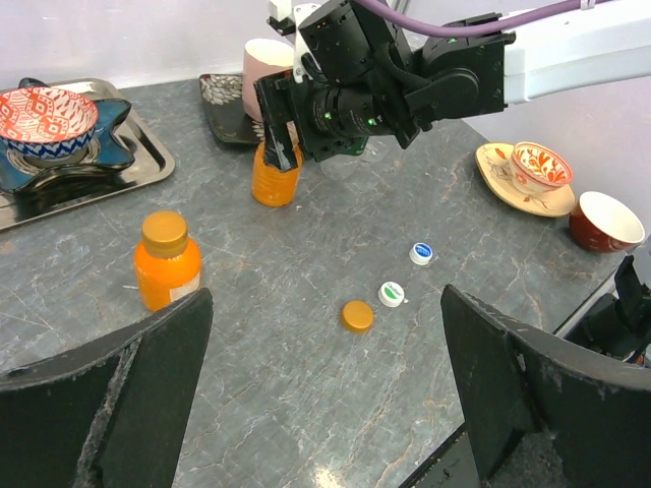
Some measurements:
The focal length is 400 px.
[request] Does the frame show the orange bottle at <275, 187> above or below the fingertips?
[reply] above
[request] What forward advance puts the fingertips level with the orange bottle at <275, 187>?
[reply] 13 inches
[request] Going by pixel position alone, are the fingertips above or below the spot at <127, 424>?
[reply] above
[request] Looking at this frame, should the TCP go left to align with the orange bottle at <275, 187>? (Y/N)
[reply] Y
